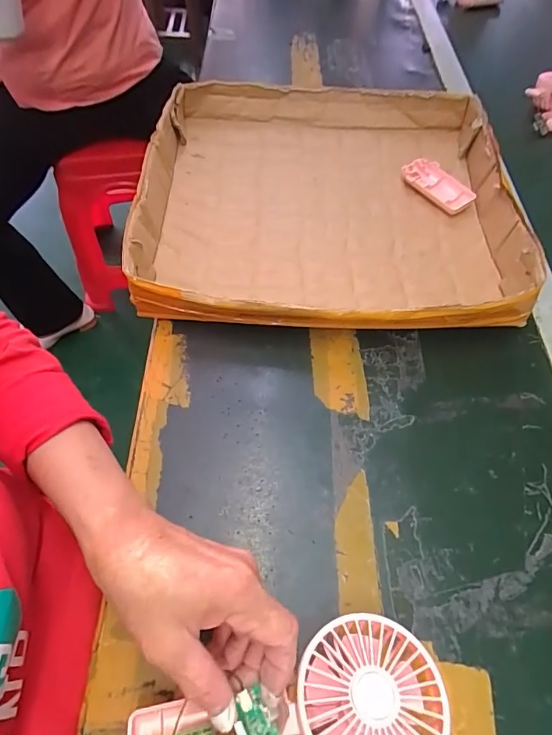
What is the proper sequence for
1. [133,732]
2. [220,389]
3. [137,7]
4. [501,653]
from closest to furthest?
[133,732], [501,653], [220,389], [137,7]

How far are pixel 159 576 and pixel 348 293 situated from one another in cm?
32.8

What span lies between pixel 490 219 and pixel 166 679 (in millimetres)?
555

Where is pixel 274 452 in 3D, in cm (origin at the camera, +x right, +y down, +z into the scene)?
(-0.1, 7.4, 38.3)

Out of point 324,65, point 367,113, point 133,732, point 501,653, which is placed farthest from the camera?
point 324,65

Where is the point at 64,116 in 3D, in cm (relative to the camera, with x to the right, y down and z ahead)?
(-43.3, -51.7, 91.6)

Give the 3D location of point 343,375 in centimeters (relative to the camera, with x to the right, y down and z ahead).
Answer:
(6.5, 0.8, 42.8)

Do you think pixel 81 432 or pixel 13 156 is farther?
pixel 13 156

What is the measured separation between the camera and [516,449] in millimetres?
394

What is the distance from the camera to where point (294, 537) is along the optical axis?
1.145 ft

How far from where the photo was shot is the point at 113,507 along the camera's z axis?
25.6 cm

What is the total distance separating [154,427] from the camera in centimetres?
39.0

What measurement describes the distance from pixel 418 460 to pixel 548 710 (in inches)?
7.29

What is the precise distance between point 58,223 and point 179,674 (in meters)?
1.111

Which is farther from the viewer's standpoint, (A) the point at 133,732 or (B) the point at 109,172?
(B) the point at 109,172

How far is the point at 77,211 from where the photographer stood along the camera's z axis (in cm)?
107.6

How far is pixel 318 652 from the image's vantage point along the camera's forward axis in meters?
0.275

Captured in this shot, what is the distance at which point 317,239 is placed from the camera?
0.512m

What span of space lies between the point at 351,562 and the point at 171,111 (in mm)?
533

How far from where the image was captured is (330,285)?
470 mm

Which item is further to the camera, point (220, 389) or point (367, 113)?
point (367, 113)

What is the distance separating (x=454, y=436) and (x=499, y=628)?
5.90 inches

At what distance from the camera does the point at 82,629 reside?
12.37 inches
